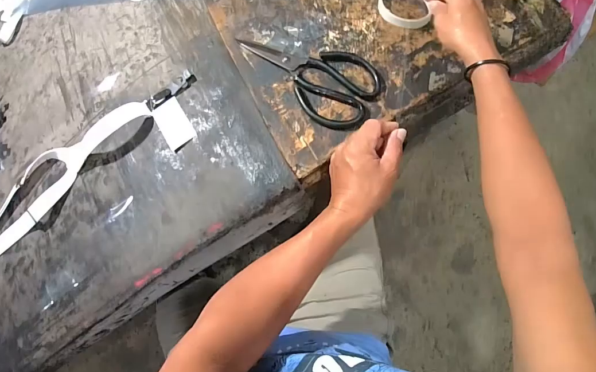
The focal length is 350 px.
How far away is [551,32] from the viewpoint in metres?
0.469

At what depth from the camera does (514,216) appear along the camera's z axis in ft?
0.945

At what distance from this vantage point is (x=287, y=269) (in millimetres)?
343

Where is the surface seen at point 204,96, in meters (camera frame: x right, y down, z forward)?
(-0.135, -0.127, 0.481)

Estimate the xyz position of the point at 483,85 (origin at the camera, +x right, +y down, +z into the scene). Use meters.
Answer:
(0.197, -0.112, 0.332)

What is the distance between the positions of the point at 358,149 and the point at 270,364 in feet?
0.836

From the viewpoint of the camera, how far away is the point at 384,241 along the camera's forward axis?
1177 mm

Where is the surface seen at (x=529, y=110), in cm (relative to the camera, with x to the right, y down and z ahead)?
(99.4, -34.6, 126.8)

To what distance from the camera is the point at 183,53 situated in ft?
1.631

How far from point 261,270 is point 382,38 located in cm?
36.7

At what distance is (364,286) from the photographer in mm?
535

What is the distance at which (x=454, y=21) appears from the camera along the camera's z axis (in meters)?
0.352

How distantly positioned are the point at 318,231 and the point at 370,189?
0.072 m

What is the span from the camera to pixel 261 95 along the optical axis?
474 millimetres

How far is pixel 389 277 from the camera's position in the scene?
1.163 meters

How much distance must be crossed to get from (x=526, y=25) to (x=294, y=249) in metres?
0.525
